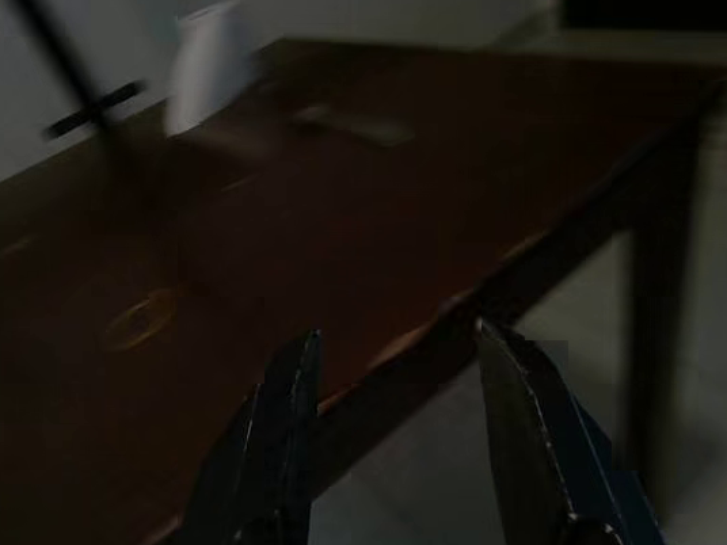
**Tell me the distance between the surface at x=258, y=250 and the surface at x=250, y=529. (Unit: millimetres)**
Around 309 millimetres

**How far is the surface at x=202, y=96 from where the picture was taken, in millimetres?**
Around 640 millimetres

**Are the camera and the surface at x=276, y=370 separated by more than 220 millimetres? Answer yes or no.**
No

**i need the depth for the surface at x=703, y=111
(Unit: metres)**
Around 0.366 metres

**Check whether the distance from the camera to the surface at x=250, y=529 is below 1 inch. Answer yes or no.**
No

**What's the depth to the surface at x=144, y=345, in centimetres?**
Around 32.0 centimetres

